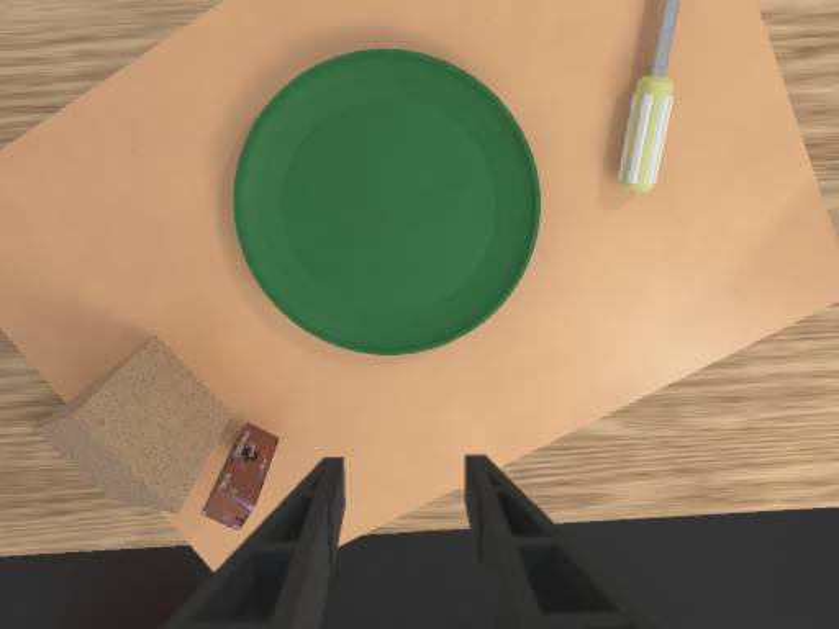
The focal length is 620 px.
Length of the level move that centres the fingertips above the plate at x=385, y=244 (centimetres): 1.4
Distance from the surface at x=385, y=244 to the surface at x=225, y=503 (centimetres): 18.6
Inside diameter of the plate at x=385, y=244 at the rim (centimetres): 18.2
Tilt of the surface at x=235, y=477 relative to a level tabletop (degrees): 90
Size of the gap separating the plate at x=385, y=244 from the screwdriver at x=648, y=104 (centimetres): 4.9
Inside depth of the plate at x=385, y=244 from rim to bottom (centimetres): 1.1
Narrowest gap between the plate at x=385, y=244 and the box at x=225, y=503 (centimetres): 8.8
